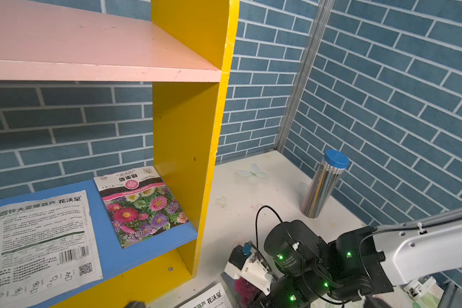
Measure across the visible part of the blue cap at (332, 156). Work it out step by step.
Actual span ≈ 6.9 cm
Edges: (324, 153), (347, 164)
Span in the image = √((347 − 324)² + (164 − 153)²) = 25 px
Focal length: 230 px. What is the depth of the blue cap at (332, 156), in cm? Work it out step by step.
Distance = focal length × actual span ÷ span in the image = 230 × 6.9 ÷ 25 = 63.5 cm
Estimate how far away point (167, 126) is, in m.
0.405
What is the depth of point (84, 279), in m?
0.303
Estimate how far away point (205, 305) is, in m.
0.450
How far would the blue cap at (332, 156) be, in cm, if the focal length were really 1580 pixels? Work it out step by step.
Distance = focal length × actual span ÷ span in the image = 1580 × 6.9 ÷ 25 = 436.1 cm
